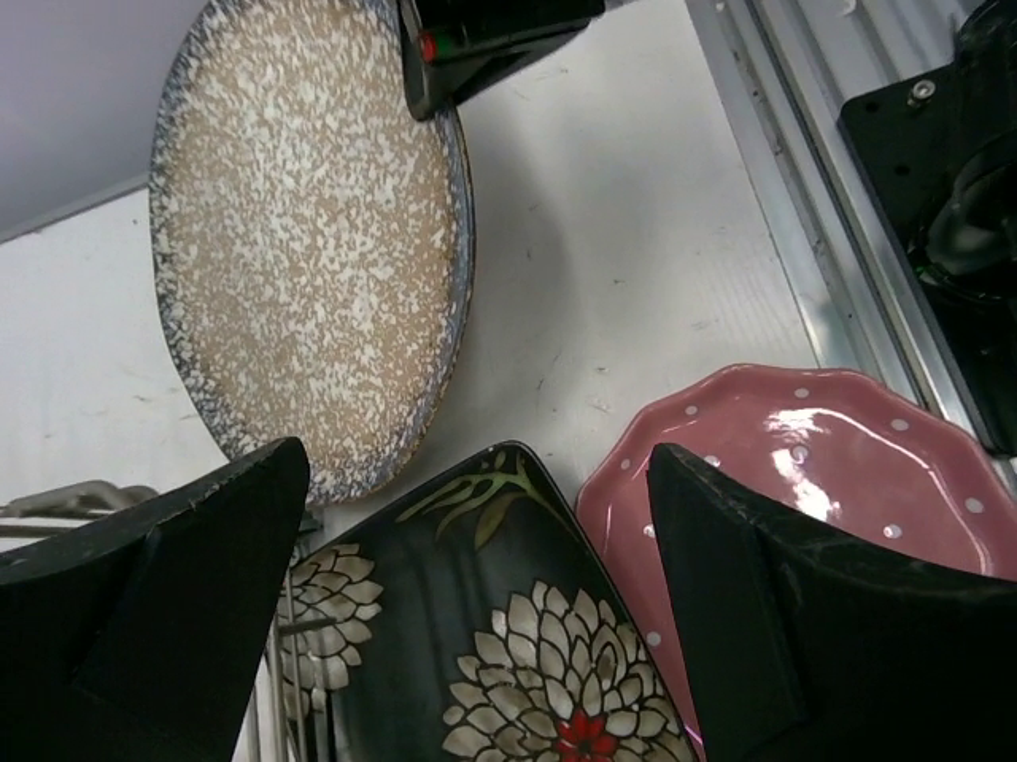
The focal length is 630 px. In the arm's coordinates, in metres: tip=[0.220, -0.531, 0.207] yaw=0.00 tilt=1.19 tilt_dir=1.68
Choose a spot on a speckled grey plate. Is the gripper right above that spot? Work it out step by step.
Speckled grey plate: at (329, 488)
Where the gripper would land: (566, 510)
Gap right in the picture ≈ -0.121 m
Gap up in the picture ≈ 0.014 m
Picture right, in the arm's axes = (cos(yaw), sin(yaw)) = (cos(0.00), sin(0.00)) = (1.000, 0.000)
Picture up, in the arm's axes = (-sin(yaw), cos(yaw)) = (0.000, 1.000)
Move = gap right * picture right + gap up * picture up = -0.121 * (1.000, 0.000) + 0.014 * (0.000, 1.000) = (-0.121, 0.014) m
New position = tip + move = (0.220, -0.531) + (-0.121, 0.014) = (0.099, -0.517) m
Length of the move = sqrt((-0.121)^2 + 0.014^2) = 0.122 m
Lined up (within 0.02 m)? 0.122 >= 0.02, so no
